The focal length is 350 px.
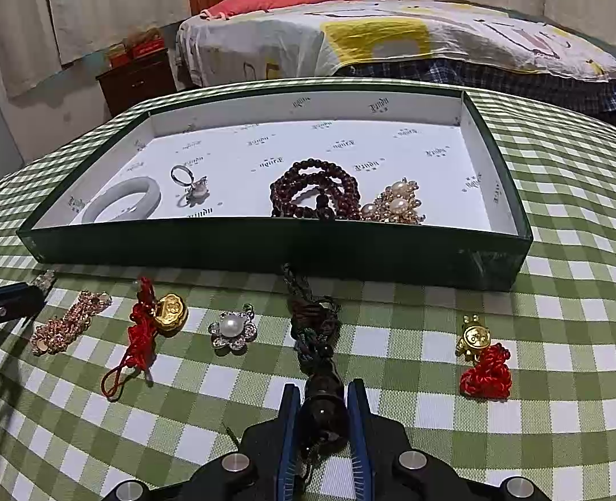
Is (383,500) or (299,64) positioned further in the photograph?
(299,64)

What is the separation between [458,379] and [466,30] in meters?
0.76

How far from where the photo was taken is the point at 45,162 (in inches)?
17.29

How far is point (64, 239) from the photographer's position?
0.19 m

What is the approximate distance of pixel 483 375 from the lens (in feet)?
0.37

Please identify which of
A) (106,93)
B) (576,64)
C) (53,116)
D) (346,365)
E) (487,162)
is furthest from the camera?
(53,116)

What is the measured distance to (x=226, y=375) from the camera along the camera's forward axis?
0.14 metres

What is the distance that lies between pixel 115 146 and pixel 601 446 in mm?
424

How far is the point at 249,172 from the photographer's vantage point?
10.16 inches

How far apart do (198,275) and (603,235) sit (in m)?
0.26

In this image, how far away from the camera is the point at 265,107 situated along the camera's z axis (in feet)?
1.07

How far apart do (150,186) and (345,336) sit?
197 mm

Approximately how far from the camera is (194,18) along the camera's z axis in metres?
1.85

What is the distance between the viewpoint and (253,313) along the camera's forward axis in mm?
158

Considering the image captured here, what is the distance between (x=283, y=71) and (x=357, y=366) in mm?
689

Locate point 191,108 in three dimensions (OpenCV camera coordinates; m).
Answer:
(-0.123, -0.155, 0.340)

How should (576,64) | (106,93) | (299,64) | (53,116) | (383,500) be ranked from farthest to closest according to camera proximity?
(53,116), (106,93), (576,64), (299,64), (383,500)

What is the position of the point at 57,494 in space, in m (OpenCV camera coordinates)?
(-0.114, 0.100, 0.096)

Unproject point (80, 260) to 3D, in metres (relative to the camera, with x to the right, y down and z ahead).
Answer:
(-0.158, 0.001, 0.208)

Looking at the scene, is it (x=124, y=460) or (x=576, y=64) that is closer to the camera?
(x=124, y=460)

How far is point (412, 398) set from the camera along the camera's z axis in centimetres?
11.9

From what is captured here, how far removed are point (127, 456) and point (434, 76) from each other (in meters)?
0.72

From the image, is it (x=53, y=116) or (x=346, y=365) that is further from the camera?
(x=53, y=116)
